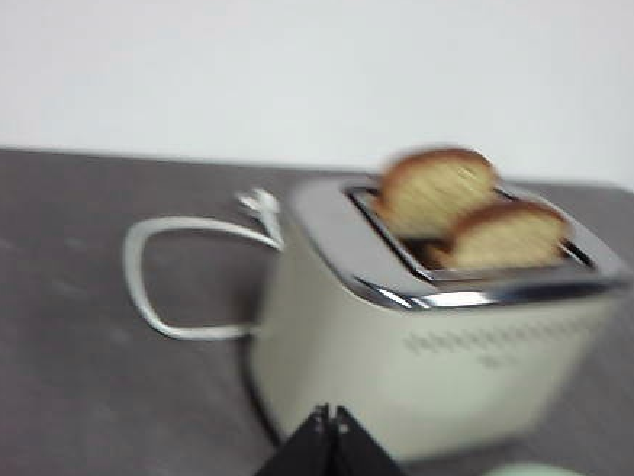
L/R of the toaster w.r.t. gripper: right
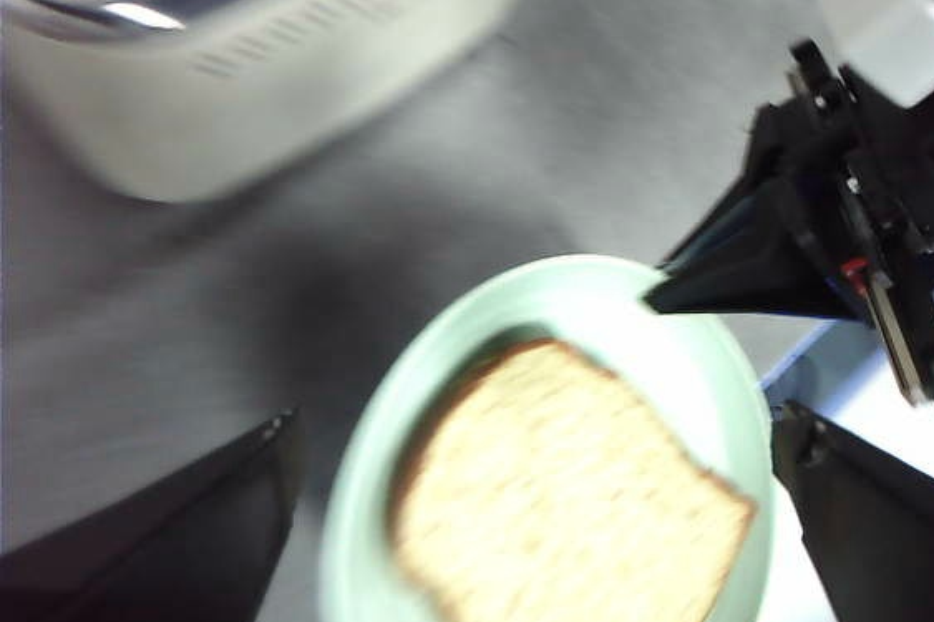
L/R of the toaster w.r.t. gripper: left
